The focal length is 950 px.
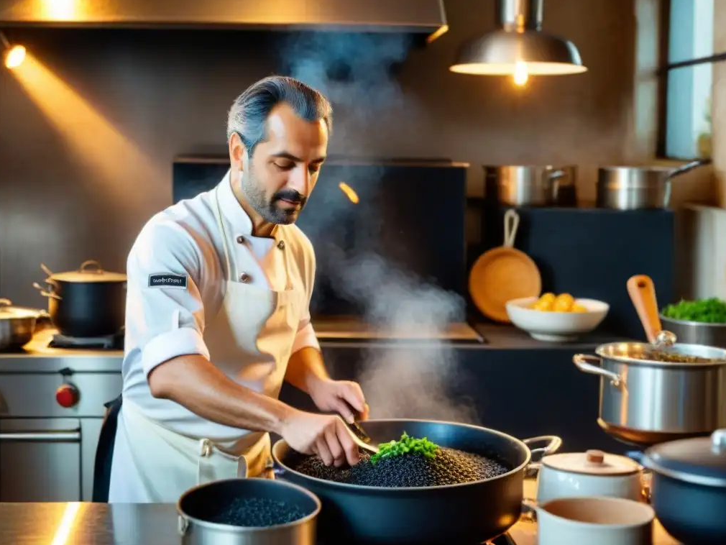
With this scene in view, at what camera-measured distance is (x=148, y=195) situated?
13.0 feet

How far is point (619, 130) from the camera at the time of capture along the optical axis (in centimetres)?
405

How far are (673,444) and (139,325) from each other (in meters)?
1.07

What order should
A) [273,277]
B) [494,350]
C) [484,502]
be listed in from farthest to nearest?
[494,350]
[273,277]
[484,502]

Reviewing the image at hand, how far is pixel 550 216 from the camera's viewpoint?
12.3 feet

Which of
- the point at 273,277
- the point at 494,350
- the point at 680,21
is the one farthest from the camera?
the point at 680,21

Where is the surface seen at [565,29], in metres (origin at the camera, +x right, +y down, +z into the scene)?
(0.85, -1.02, 3.98)

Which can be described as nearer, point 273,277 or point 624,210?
point 273,277

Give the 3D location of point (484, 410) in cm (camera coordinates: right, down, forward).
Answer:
(44, 49, 338)

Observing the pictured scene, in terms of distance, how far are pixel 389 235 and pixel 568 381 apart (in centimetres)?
89

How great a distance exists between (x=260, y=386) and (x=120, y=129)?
6.81 ft

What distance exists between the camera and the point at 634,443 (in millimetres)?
2032

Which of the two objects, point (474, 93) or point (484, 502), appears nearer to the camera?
point (484, 502)

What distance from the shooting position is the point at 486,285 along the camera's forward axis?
150 inches

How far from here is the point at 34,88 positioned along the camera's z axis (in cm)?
392

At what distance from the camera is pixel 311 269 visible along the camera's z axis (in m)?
2.50

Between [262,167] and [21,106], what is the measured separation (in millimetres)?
2287

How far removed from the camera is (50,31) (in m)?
3.88

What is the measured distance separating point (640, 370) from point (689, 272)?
2.22 meters

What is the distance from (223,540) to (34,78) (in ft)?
10.3

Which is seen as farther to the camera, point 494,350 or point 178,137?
point 178,137

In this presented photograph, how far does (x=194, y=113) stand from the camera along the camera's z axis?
3953mm

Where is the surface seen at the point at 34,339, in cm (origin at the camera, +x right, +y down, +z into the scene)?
(-121, 25, 349)
